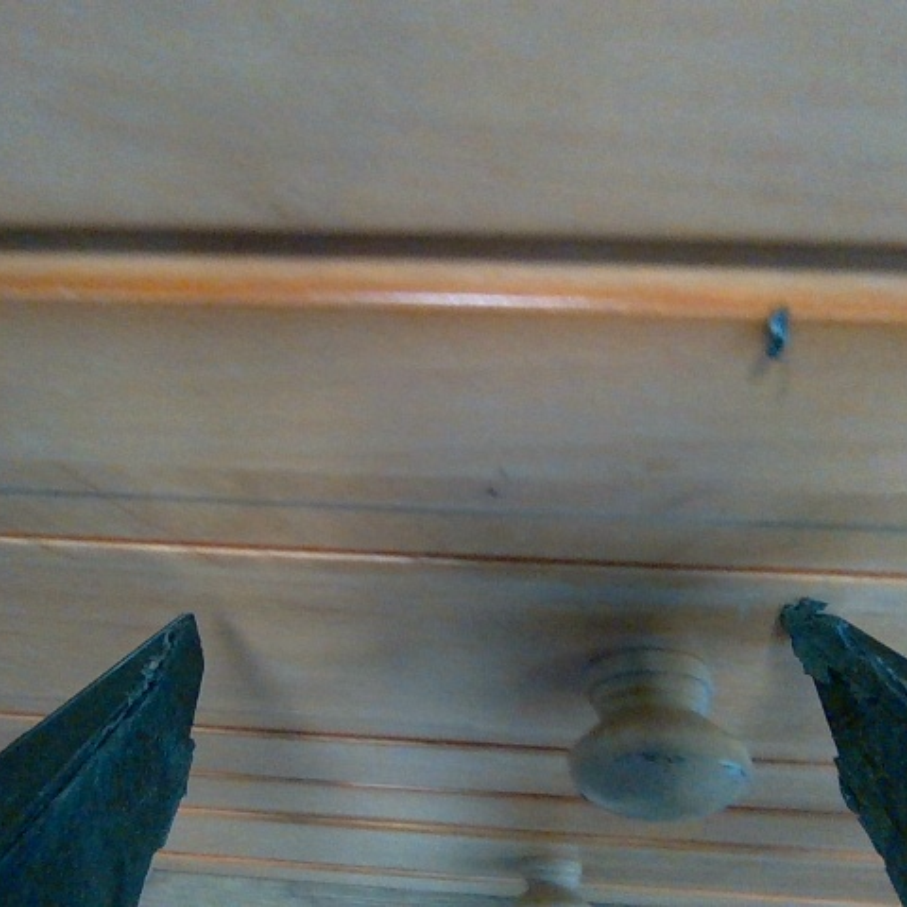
Per the wrist feed, pointing the jaws at the knob needs a move down.
The left/right displacement of the knob relative to the tool tip is 22 mm right.
